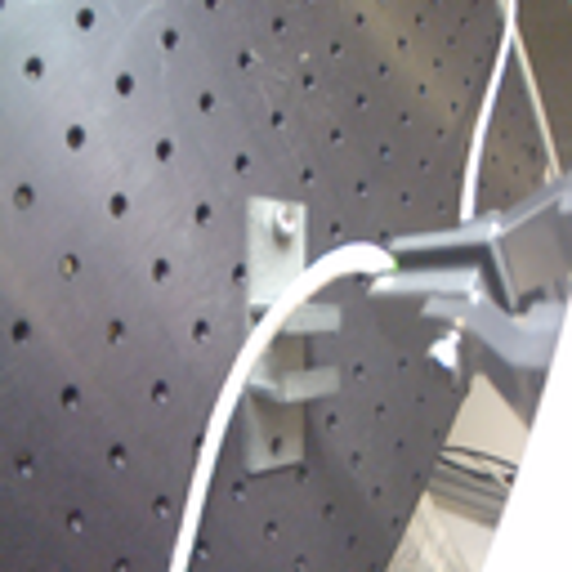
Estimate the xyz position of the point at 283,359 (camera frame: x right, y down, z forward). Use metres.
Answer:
(-0.003, 0.022, 0.195)

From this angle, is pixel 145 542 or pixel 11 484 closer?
pixel 11 484

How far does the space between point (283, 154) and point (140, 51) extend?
7.2 centimetres

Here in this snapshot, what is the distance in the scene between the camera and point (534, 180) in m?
0.359

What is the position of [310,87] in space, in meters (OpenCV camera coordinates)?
(0.010, -0.072, 0.216)

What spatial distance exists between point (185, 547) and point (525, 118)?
1.146ft

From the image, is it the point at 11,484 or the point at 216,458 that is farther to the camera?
the point at 216,458

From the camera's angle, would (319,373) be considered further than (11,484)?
Yes

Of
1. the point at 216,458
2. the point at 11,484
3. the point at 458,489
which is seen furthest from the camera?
the point at 458,489

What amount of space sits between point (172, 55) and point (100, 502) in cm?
13.2

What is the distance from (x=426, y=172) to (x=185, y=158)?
150 mm

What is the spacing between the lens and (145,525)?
0.551 feet

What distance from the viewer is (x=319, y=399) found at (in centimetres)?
21.9

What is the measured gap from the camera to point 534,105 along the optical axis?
364 millimetres

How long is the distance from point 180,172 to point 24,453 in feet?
0.322

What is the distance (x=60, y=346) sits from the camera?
0.150m

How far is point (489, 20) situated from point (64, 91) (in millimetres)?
307

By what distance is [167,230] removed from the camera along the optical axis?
17.4 centimetres

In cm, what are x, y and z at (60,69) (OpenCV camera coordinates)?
(-8.2, -5.9, 14.7)

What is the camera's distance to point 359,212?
23.3 centimetres

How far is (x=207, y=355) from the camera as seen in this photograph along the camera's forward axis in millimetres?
185

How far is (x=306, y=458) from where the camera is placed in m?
0.214

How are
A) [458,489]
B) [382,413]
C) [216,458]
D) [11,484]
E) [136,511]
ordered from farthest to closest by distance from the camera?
[458,489] → [382,413] → [216,458] → [136,511] → [11,484]
